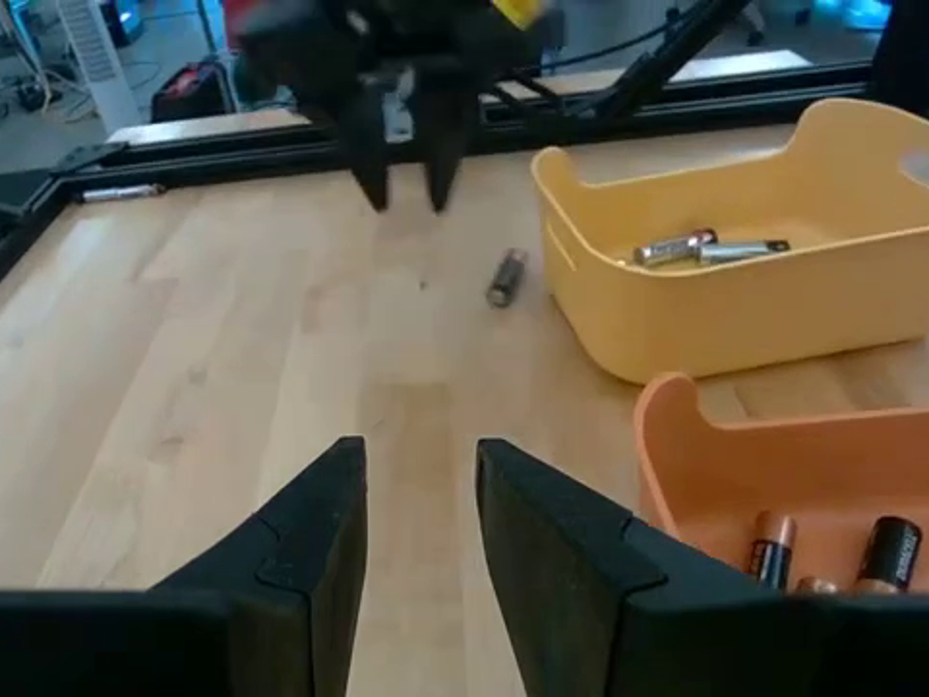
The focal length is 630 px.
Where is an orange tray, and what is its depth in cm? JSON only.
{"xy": [837, 471], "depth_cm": 23.6}
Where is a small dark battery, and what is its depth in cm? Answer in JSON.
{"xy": [509, 277], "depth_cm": 40.3}
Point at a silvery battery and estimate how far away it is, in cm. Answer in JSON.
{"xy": [672, 250], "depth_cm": 38.6}
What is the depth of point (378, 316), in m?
0.39
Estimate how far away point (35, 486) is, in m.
0.32
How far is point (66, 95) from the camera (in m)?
3.84
